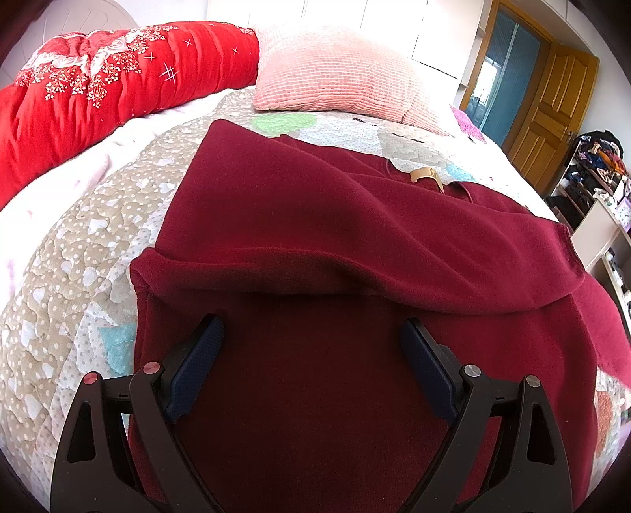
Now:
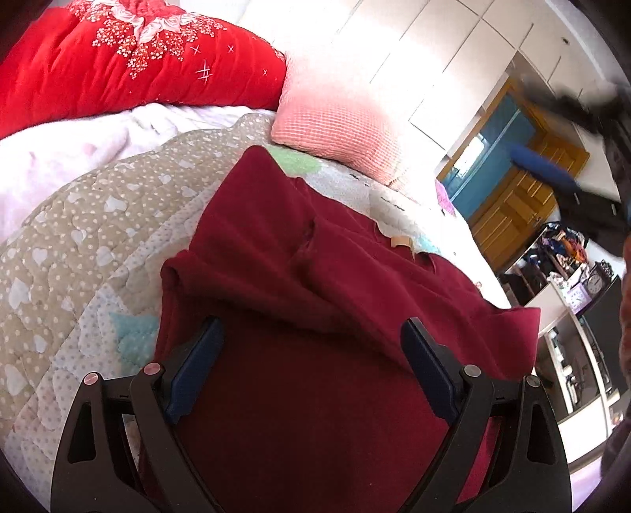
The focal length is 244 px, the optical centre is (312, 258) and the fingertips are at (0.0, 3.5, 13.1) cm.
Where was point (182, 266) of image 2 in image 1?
[146, 266]
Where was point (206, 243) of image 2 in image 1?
[171, 235]
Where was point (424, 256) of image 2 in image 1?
[456, 185]
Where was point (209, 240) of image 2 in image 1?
[175, 231]
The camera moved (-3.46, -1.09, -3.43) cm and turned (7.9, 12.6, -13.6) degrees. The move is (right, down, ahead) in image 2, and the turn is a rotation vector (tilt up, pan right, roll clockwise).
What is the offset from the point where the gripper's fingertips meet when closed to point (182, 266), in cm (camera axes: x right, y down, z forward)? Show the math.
In image 1: (146, 266)
Lens distortion: too large to triangulate
Depth by eye: about 11.3 cm
Right of the camera: about -6.7 cm
Down from the camera: about 0.4 cm
From the fingertips = (right, down, depth) - fingertips = (-6.7, 0.4, 11.3) - (0.0, 3.5, 13.1) = (-6.7, -3.1, -1.8) cm
Would closing now pinch that exact spot? no
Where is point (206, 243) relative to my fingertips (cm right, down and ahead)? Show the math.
In image 1: (171, 235)
Lens distortion: too large to triangulate
Depth by eye: about 13.1 cm
Right of the camera: about -6.1 cm
Down from the camera: about -0.9 cm
From the fingertips = (right, down, depth) - fingertips = (-6.1, -0.9, 13.1) - (0.0, 3.5, 13.1) = (-6.1, -4.4, 0.0) cm
Would closing now pinch that exact spot? no
